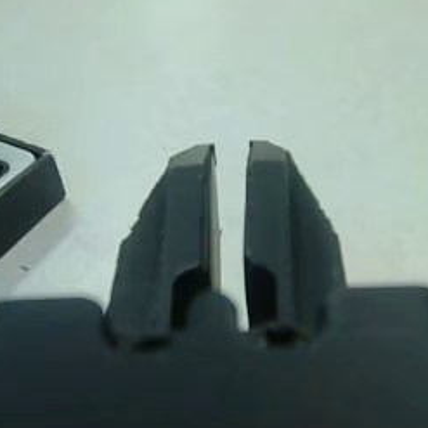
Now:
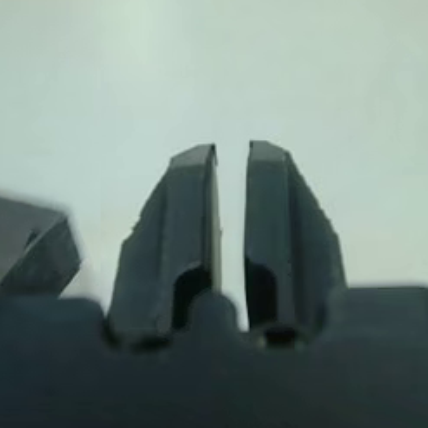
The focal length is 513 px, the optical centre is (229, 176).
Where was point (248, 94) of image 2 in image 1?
[274, 52]
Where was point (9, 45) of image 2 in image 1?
out of view
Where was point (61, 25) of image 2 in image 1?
out of view
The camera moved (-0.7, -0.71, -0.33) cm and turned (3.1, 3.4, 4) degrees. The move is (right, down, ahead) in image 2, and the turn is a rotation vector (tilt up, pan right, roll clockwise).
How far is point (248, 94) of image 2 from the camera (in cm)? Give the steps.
Same point in image 1: (274, 52)
Lens distortion: small
Without the rotation = (274, 52) rotated by (-3.1, -3.4, -4) degrees = (235, 80)
Parallax in y = 80 - 94 = -14 px
Pixels from centre = 80 - 176 = -96 px
Depth = (focal length * move down - pixels from centre * move ahead) / parallax = (513 * (-0.71) - (-96) * (-0.33)) / (-14) = (-364.23 - 31.68) / (-14) = -395.91 / (-14) = 28.3 cm
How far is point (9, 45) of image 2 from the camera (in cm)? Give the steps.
Same point in image 1: out of view, so can't triangulate
Estimated depth ≈ 35.5 cm
